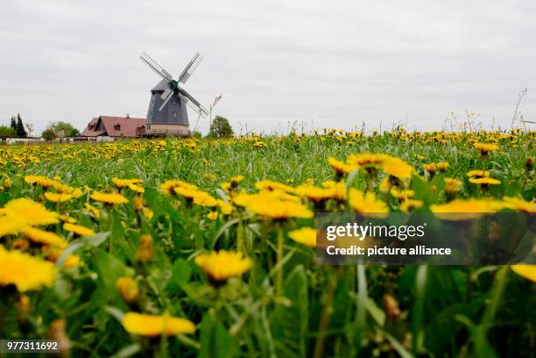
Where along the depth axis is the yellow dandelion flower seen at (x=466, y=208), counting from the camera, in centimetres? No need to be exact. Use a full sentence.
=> The yellow dandelion flower seen at (x=466, y=208) appears at a camera distance of 34 centimetres.
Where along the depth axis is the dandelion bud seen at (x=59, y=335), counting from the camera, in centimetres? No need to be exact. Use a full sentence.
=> The dandelion bud seen at (x=59, y=335) appears at a camera distance of 33 centimetres.
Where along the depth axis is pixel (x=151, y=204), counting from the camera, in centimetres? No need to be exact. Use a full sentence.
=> Pixel (x=151, y=204) appears at a camera distance of 37 centimetres.
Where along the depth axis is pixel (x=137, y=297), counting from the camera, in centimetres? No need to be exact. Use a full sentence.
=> Pixel (x=137, y=297) appears at a camera distance of 34 centimetres.
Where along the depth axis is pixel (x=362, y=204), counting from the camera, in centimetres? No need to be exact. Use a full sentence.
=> Pixel (x=362, y=204) appears at a camera distance of 35 centimetres.
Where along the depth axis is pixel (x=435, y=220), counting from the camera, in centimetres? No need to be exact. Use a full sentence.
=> Pixel (x=435, y=220) appears at a camera distance of 35 centimetres.
